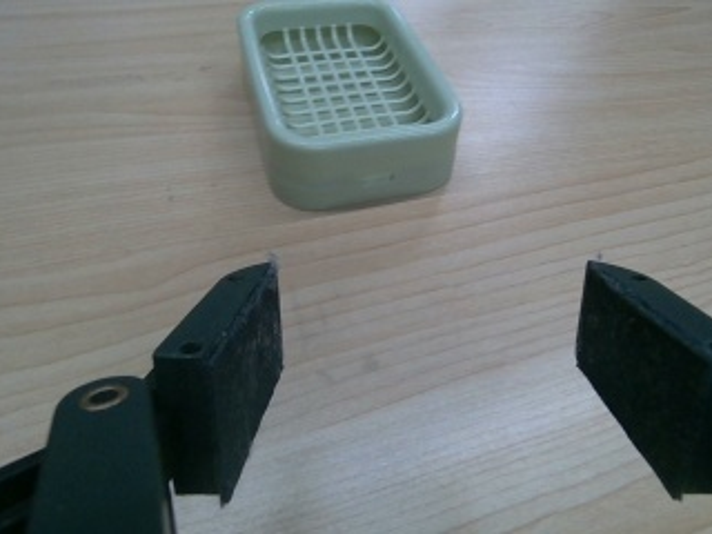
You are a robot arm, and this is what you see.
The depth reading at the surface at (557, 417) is 16.0 centimetres.
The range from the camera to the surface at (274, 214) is 20.9 centimetres.
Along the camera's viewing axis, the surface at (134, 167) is 22.2 centimetres out.
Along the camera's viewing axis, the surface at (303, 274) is 19.1 centimetres out.
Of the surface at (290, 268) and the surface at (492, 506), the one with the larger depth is the surface at (290, 268).
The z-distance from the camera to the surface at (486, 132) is 24.9 centimetres.
